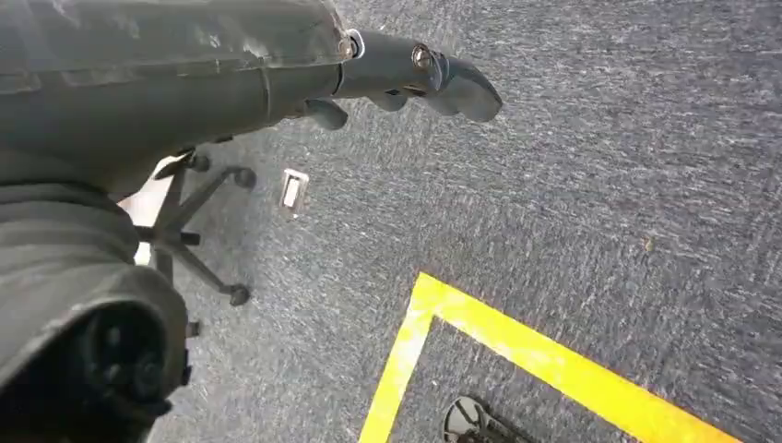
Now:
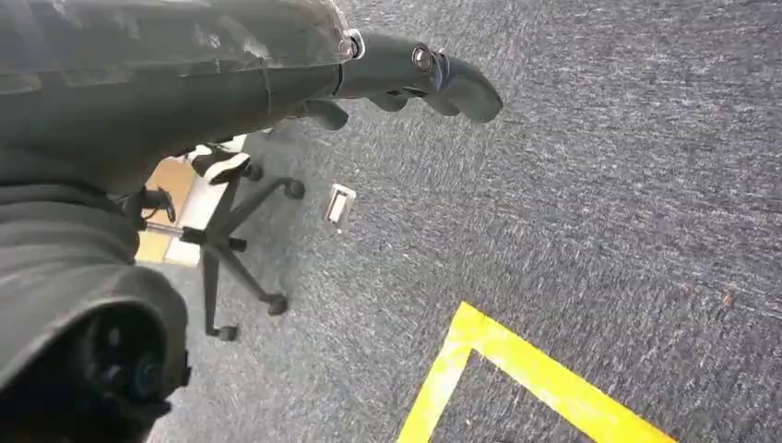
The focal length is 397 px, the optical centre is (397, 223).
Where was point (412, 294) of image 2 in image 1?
[373, 270]
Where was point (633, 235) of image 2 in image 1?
[569, 195]
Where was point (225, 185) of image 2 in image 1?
[170, 178]
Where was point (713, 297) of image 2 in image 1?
[638, 244]
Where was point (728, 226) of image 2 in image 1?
[648, 180]
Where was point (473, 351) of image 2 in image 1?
[434, 317]
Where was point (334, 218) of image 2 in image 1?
[288, 203]
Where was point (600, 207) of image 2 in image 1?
[540, 172]
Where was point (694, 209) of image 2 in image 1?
[620, 167]
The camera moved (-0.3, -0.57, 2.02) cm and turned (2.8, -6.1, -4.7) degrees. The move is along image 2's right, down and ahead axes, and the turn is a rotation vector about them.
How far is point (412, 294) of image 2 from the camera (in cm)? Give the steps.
Same point in image 1: (373, 270)
Lens distortion: small
With the camera's turn undone = (373, 270) rotated by (-2.8, 6.1, 4.7) degrees = (411, 289)
Parallax in y = 289 - 294 = -5 px, too small to triangulate
Estimated depth ~ 76.4 cm
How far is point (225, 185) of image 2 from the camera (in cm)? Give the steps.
Same point in image 1: (170, 178)
Lens distortion: small
With the camera's turn undone = (170, 178) rotated by (-2.8, 6.1, 4.7) degrees = (227, 184)
Parallax in x = 227 - 225 = 2 px, too small to triangulate
Estimated depth ~ 134.5 cm
